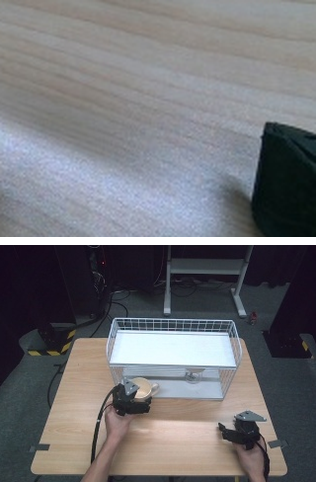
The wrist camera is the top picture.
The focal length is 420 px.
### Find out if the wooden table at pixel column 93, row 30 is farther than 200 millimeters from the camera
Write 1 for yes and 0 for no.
0

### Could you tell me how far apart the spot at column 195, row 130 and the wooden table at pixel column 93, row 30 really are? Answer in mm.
Roughly 46 millimeters.

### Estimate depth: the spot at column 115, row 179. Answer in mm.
109 millimeters.

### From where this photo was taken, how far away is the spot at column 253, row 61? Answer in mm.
Approximately 136 millimeters.

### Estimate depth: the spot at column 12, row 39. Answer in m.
The spot at column 12, row 39 sits about 0.127 meters away.

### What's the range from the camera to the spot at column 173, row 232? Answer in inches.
It's about 4.1 inches away.

